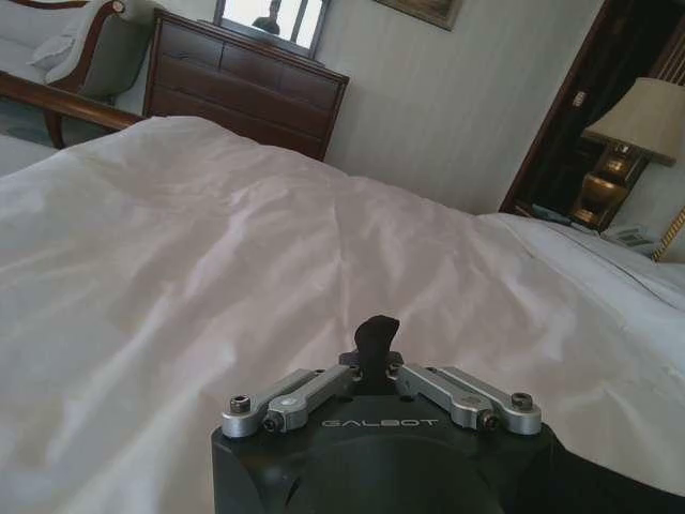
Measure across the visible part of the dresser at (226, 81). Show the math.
True span ≈ 112.8 cm
Edges: (151, 62), (338, 110)
Span in the image = sqrt((338 - 151)^2 + (110 - 62)^2) = 193 px
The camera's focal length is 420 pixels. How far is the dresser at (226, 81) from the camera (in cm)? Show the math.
Depth = focal length * true span / span in the image = 420 * 112.8 / 193 = 245.5 cm
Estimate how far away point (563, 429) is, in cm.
45.0
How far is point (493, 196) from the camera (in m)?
3.499
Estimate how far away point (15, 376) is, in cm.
30.0
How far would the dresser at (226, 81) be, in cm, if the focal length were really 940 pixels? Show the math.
Depth = focal length * true span / span in the image = 940 * 112.8 / 193 = 549.4 cm
